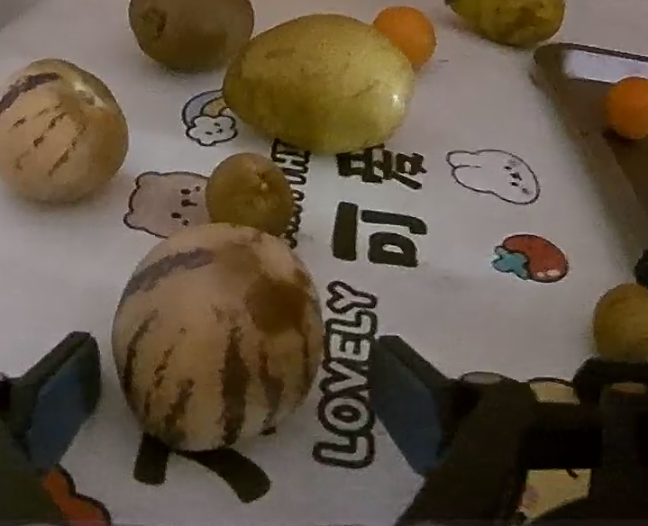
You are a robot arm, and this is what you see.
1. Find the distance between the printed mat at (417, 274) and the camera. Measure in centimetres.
21.7
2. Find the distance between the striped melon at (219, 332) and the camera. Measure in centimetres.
13.2
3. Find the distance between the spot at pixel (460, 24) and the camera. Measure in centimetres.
40.8
